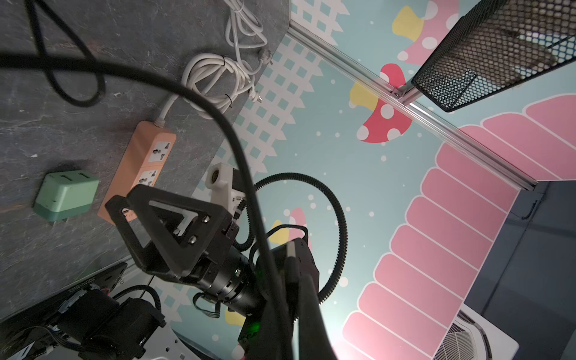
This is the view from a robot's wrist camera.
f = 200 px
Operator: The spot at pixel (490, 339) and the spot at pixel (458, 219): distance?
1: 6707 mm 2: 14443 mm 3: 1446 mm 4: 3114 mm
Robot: 3
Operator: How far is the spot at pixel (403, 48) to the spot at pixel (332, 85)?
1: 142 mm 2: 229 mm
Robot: 2
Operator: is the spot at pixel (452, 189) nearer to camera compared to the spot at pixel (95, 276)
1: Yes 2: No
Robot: 2
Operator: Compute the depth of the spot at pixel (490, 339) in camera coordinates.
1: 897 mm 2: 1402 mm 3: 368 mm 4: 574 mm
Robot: 2
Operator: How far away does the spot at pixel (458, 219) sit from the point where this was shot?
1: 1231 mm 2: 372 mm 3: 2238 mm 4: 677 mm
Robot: 4
